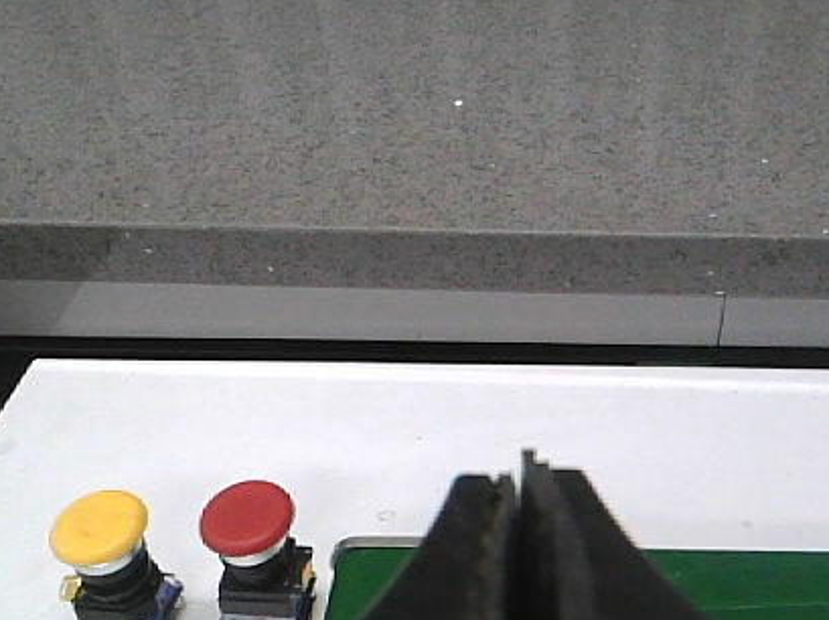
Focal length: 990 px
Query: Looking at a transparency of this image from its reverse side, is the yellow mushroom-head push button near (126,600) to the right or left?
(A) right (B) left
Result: A
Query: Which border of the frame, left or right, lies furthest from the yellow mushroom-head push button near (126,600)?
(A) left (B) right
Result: B
